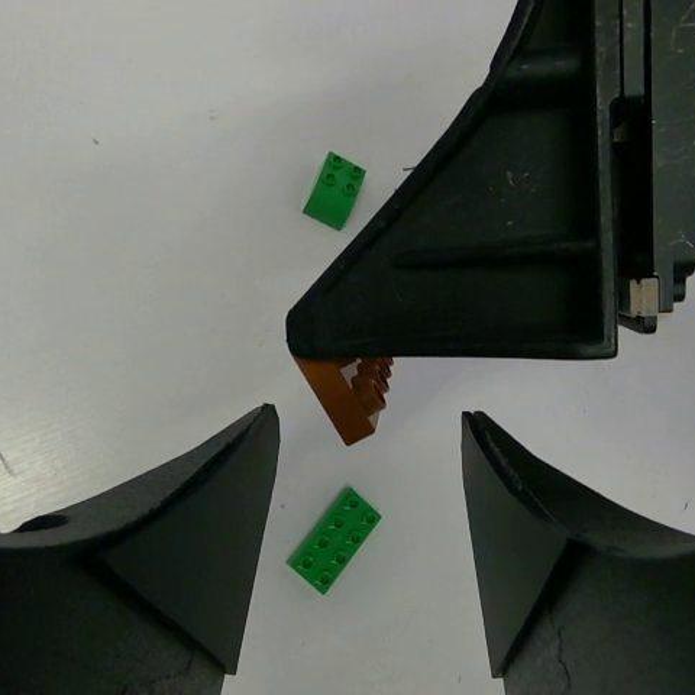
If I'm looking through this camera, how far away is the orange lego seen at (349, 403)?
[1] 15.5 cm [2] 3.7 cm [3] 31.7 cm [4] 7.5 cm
[1] 15.5 cm
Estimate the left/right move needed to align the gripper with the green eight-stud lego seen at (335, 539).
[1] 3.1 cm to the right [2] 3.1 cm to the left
[2] 3.1 cm to the left
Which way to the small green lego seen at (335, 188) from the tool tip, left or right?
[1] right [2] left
[2] left
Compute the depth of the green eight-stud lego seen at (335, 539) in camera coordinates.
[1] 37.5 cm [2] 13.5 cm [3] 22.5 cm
[1] 37.5 cm
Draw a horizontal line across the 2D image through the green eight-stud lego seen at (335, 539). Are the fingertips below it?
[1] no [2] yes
[1] no
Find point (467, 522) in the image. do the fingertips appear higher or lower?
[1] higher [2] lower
[1] higher
